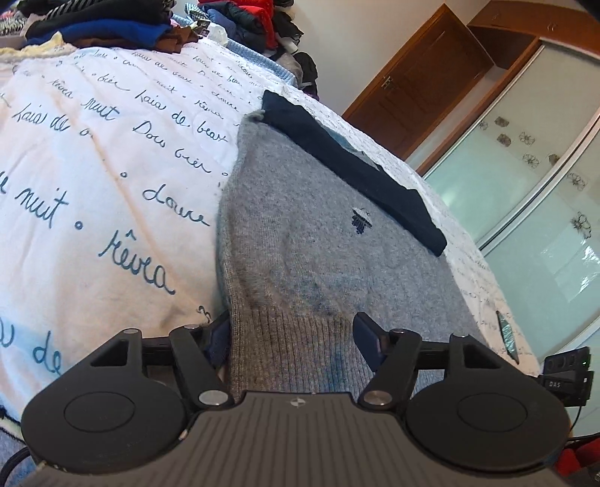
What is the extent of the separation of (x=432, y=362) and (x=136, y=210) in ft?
0.541

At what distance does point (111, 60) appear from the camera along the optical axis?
0.242 m

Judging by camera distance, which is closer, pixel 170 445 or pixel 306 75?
pixel 170 445

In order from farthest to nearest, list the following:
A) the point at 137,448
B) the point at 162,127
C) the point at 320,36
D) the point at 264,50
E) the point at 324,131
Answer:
the point at 320,36, the point at 264,50, the point at 324,131, the point at 162,127, the point at 137,448

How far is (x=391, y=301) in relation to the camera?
248 mm

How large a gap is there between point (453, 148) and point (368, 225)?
1796 millimetres

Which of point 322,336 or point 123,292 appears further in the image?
point 322,336

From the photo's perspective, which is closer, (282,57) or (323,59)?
(282,57)

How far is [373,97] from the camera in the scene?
243.4 cm

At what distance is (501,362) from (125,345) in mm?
124

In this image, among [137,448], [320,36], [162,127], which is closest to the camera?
[137,448]

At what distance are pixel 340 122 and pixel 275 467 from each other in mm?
901

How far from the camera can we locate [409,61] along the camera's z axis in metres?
2.146

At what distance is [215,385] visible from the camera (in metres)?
0.065

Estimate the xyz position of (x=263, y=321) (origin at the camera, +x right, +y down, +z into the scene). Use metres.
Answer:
(-0.018, 0.038, 0.150)

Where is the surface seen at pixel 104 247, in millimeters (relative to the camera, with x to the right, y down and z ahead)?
(-95, -2, 115)

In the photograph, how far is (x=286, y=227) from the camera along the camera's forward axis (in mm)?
221

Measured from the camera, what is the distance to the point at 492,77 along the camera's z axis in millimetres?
2045

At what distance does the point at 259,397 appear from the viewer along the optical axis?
62mm

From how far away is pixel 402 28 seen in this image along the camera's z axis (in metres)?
1.928

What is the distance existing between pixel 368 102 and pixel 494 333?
2646 millimetres

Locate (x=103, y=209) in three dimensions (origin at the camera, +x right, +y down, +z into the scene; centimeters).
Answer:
(-10.4, -2.2, 12.4)

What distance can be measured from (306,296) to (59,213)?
0.517 feet
